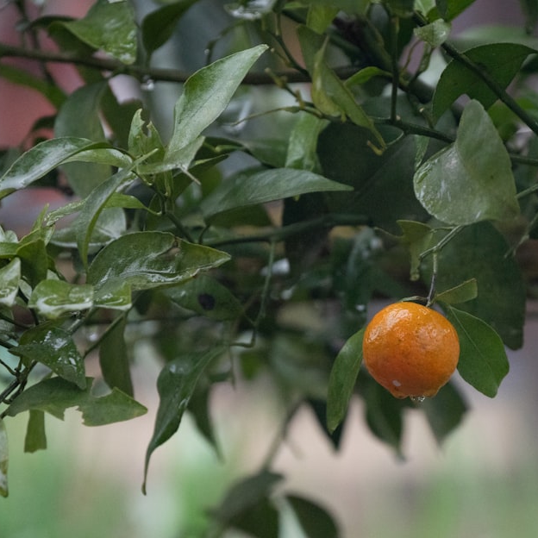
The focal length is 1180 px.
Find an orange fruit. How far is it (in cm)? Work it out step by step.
Pixel: (410, 349)
Endpoints: (372, 318), (448, 380)
Size in pixels = √((448 - 372)² + (380 - 318)²) = 98 px
Physical size ≈ 4.8 cm
Distance from the camera = focal length × physical size / size in pixels = 1180 × 4.8 / 98 = 57.8 cm
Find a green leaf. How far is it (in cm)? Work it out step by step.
Pixel: (265, 189)
Endpoints: (203, 201), (347, 185)
Size in pixels = √((347 - 203)² + (201 - 185)²) = 145 px
Physical size ≈ 8.2 cm
Distance from the camera = focal length × physical size / size in pixels = 1180 × 8.2 / 145 = 66.7 cm
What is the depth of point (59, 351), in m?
0.587
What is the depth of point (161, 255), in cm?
59.0
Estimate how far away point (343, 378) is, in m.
0.607
